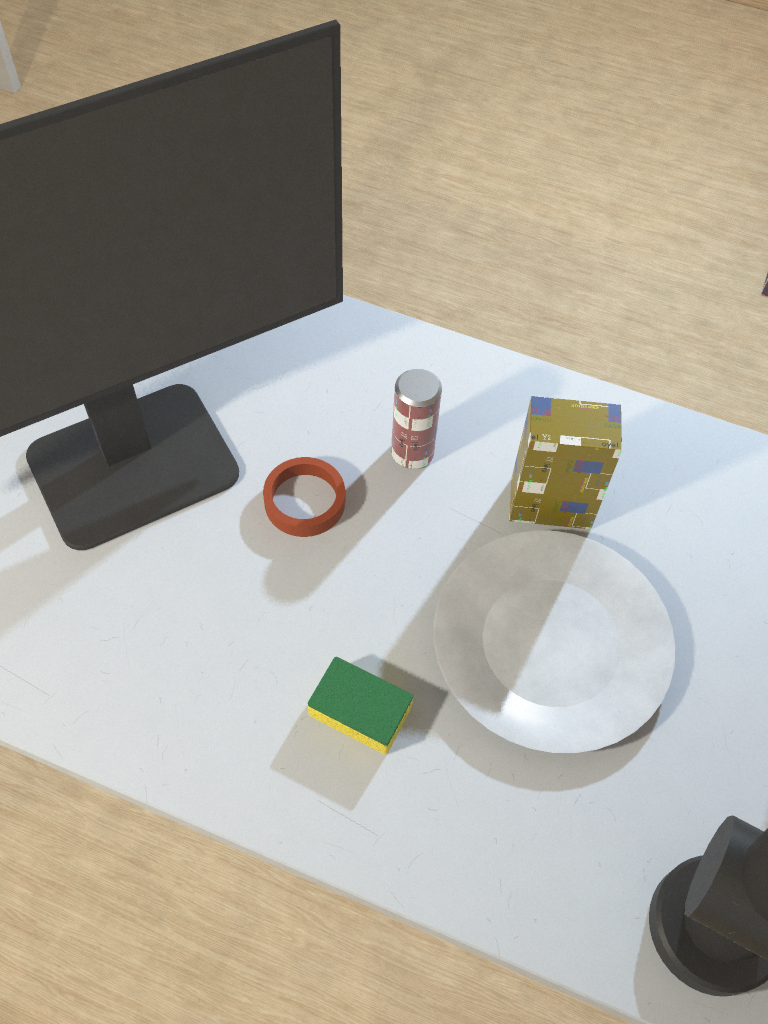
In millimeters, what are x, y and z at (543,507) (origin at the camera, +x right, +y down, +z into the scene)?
(183, -5, 1199)

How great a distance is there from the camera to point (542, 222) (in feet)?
8.96

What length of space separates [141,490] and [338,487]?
0.23m

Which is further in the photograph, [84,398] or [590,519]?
[590,519]

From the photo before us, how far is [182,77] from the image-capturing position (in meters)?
0.87

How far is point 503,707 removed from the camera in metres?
1.10

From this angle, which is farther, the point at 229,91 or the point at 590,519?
the point at 590,519

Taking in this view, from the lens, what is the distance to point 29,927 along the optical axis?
71.46 inches

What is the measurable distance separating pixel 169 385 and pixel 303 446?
195mm

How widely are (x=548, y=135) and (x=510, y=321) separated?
695mm

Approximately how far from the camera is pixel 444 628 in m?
1.14

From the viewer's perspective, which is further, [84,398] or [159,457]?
[159,457]

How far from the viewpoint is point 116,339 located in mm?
1071

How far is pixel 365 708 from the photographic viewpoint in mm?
1073

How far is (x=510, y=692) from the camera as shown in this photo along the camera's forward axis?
3.672 feet

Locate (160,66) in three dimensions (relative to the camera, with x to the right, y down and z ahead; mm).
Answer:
(-644, -1283, 3013)

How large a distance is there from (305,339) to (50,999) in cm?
120.6
